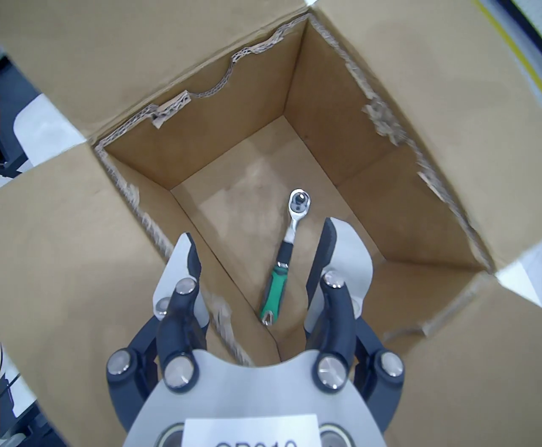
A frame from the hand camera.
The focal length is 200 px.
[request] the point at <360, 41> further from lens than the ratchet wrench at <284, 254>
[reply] No
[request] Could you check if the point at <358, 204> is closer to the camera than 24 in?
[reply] Yes
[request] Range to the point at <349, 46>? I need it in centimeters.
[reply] 16.9
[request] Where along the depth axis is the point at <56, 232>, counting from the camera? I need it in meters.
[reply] 0.143
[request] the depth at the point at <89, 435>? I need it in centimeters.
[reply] 12.5
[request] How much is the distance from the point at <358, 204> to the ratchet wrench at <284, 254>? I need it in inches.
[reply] 5.1
